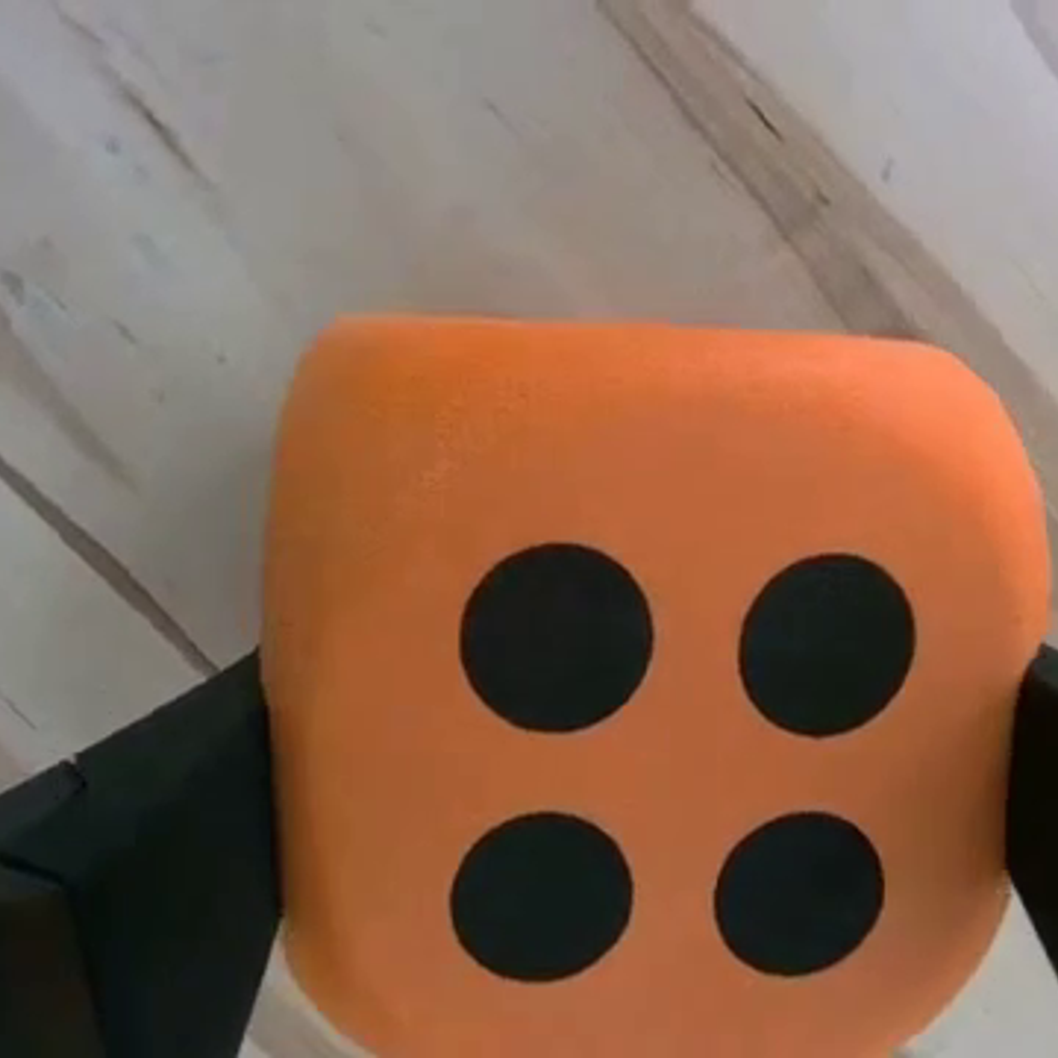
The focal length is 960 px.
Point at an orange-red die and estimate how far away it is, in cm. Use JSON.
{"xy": [656, 553], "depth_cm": 8.4}
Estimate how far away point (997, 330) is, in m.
0.166
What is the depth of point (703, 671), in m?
0.086
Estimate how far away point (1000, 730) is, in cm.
9.3
